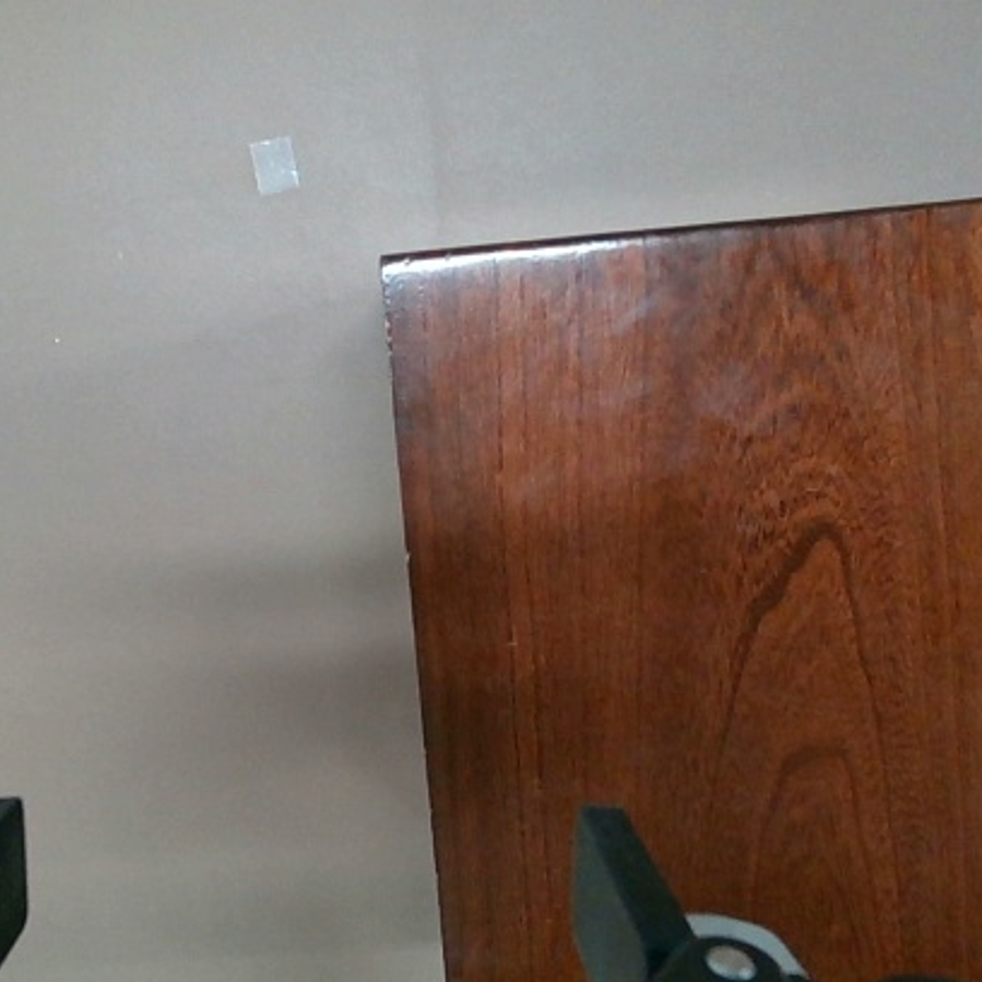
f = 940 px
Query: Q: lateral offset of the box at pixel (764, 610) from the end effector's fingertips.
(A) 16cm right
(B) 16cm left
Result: A
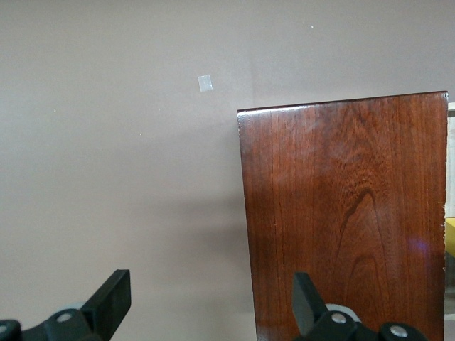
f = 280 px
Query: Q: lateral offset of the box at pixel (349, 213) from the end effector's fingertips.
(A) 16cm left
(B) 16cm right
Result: B
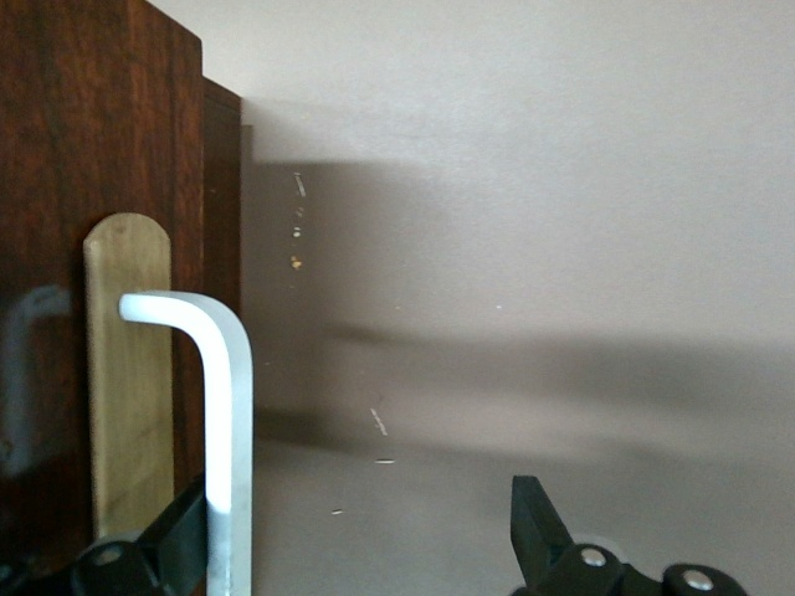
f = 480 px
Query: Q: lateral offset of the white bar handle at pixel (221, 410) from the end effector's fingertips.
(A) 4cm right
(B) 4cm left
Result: B
